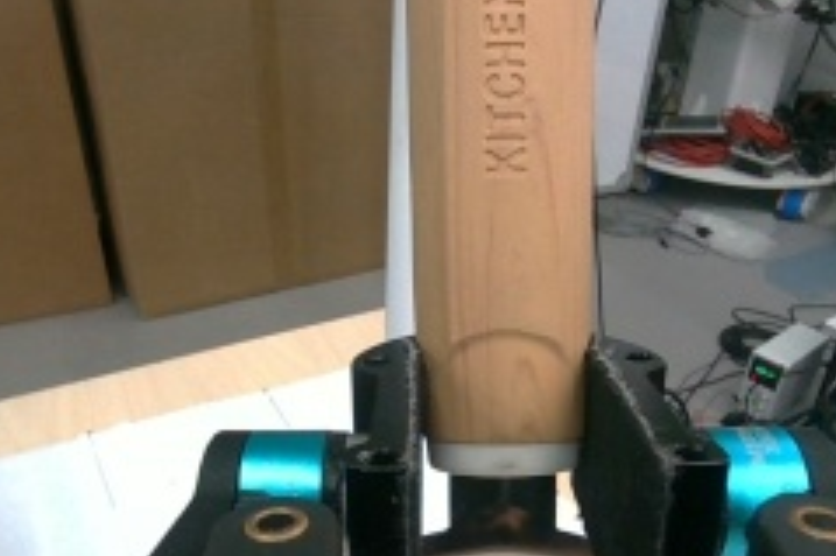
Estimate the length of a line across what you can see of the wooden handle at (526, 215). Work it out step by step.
Real size ≈ 2.4 cm
Endpoints: (414, 215), (589, 215)
Apparent size = 589 - 414 = 175 px
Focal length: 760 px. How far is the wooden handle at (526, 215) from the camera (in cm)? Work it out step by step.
Depth = focal length × real size / apparent size = 760 × 2.4 / 175 = 10.4 cm
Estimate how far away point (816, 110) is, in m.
2.912
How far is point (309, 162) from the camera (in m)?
1.896
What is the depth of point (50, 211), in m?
1.727
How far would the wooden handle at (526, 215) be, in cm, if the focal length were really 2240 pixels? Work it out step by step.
Depth = focal length × real size / apparent size = 2240 × 2.4 / 175 = 30.7 cm
